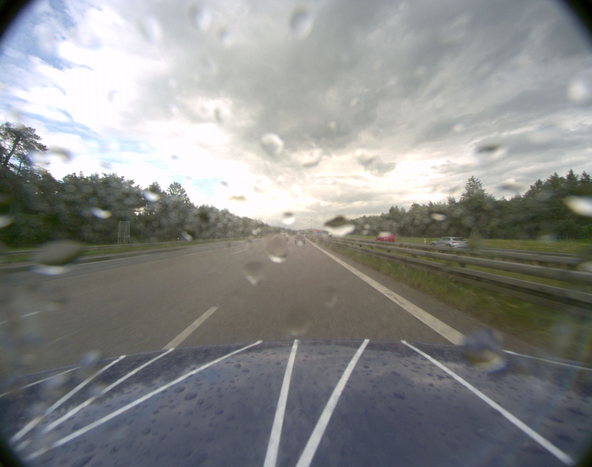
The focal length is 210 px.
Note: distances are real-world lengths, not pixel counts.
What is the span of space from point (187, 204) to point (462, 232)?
8420cm

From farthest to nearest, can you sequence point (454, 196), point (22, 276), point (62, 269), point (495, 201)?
1. point (454, 196)
2. point (495, 201)
3. point (62, 269)
4. point (22, 276)

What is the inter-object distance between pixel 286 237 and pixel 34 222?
124 feet

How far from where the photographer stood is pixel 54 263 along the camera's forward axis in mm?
13998

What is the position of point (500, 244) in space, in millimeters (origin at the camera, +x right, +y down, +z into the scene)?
(35793, 1575, 36642)

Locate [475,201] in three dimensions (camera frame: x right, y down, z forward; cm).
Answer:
(5320, -1040, 6211)

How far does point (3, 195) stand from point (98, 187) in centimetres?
961

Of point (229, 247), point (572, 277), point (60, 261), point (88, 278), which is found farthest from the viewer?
point (229, 247)

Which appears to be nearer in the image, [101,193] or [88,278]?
[88,278]

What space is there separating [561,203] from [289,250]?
184 feet

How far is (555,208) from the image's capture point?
39.2 meters

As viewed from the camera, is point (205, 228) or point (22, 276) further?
point (205, 228)

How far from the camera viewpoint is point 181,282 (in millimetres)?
7727

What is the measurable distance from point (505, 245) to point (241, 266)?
45.7 m

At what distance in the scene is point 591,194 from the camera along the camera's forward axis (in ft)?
133

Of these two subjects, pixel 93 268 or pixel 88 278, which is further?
pixel 93 268

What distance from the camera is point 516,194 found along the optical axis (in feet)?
209

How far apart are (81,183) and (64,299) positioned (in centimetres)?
4019

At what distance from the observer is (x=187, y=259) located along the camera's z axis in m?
14.6

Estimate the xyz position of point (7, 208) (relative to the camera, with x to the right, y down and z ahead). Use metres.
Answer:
(-40.22, -3.83, 28.89)

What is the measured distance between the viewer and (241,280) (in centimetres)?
762

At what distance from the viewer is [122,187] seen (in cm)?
3910

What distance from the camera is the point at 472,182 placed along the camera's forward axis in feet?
241
